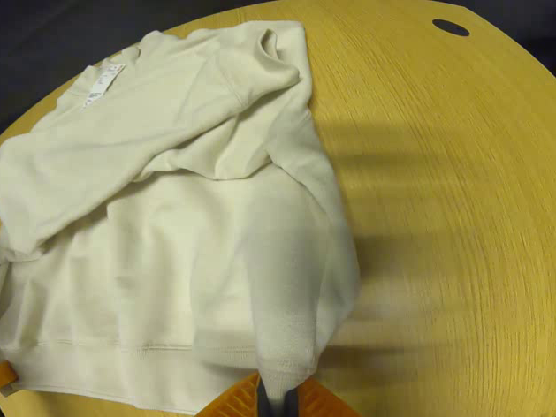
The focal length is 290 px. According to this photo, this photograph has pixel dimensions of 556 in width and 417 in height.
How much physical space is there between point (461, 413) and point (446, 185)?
0.208 m

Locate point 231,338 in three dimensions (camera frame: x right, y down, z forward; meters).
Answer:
(-0.032, 0.097, 0.168)

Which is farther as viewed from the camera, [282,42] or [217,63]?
[282,42]

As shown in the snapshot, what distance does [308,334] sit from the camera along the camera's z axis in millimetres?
136

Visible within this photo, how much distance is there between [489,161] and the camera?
7.73 inches

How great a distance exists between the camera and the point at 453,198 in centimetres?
19.2

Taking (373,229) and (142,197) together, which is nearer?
(373,229)

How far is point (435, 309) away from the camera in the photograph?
0.166 meters

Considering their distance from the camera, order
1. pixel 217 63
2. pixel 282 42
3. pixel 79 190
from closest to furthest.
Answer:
1. pixel 79 190
2. pixel 217 63
3. pixel 282 42

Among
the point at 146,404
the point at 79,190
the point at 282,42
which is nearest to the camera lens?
the point at 146,404

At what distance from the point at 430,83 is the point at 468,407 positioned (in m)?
0.338

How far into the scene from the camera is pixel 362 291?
0.593 feet

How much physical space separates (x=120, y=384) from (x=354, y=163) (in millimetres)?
290

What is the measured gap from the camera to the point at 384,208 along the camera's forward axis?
0.201 metres

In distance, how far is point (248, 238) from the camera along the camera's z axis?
189 mm

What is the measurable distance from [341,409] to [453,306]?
0.417ft

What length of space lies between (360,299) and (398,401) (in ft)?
0.313

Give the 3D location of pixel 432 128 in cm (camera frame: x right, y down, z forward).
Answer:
(13.5, -8.7, 21.8)

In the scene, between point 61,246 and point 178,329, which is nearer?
point 178,329

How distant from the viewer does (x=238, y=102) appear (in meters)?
0.225

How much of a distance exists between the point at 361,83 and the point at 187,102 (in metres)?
0.167

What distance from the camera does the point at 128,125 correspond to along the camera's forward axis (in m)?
0.281

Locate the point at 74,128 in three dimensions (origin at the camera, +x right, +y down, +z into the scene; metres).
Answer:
(-0.285, -0.146, 0.315)
